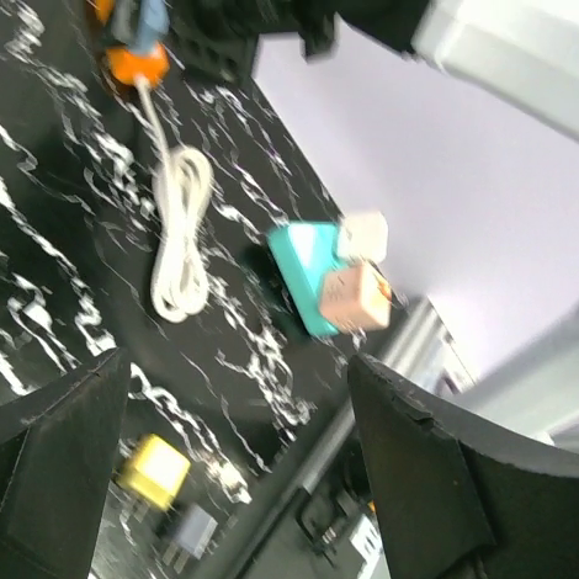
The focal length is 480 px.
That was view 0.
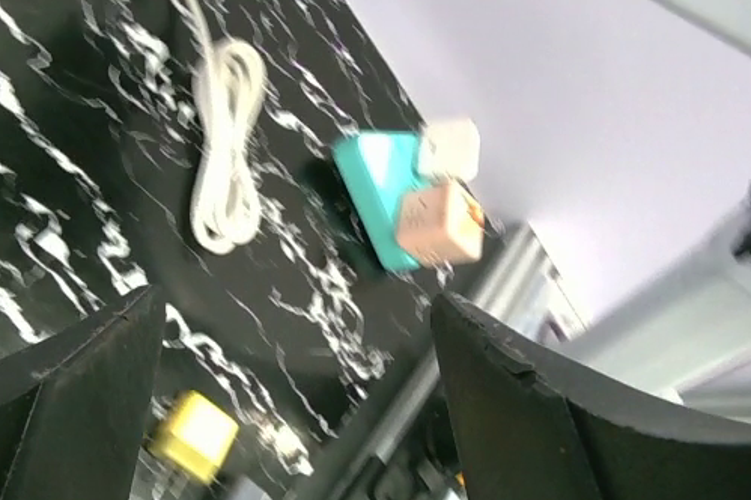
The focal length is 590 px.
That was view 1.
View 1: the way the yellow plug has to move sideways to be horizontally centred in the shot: right.
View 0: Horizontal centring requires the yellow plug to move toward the right.
